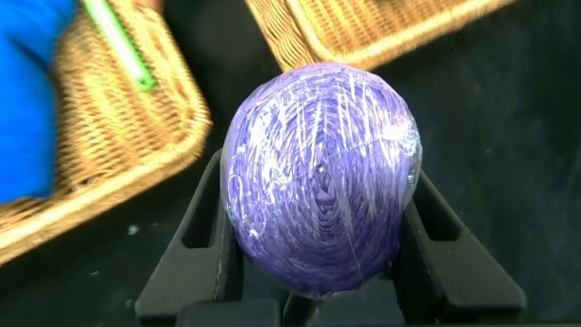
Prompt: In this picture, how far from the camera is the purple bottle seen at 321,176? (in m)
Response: 0.077 m

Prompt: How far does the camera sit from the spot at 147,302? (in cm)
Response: 6.7 cm

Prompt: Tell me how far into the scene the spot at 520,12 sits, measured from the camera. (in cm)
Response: 39.7 cm

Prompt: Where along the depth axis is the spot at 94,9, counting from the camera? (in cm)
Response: 22.4 cm

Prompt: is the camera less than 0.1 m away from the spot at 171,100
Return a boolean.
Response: False

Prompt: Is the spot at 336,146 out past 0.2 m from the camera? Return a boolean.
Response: False

